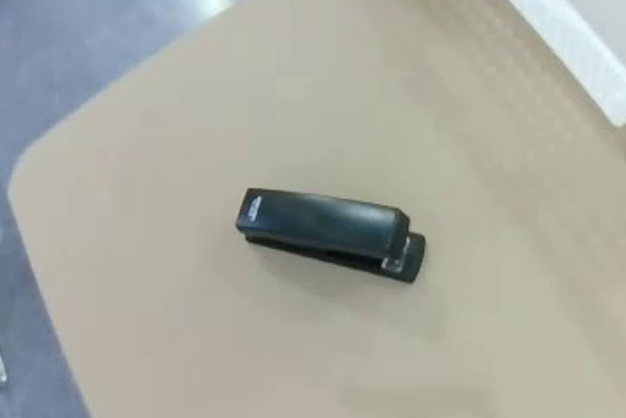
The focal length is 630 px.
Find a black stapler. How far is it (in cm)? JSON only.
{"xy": [346, 232], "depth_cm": 36.5}
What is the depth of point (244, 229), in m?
0.399
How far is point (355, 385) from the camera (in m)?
0.401
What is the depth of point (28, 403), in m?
1.430
